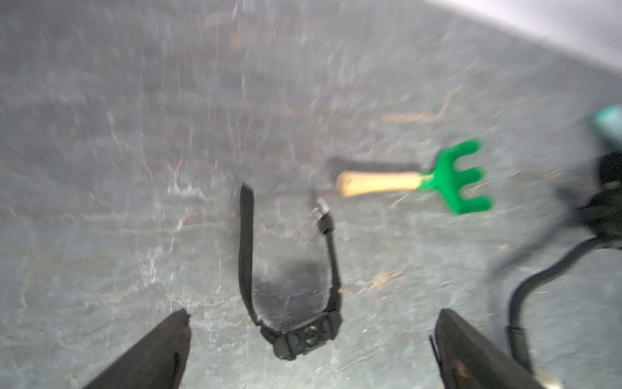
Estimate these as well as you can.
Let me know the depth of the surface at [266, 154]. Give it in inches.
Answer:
9.9
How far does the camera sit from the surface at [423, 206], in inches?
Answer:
11.1
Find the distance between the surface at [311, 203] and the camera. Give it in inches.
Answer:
9.9
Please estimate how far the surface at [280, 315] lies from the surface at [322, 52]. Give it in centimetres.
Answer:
26.8
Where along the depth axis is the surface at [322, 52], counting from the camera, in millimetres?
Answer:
288
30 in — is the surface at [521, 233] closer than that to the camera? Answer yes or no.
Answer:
yes
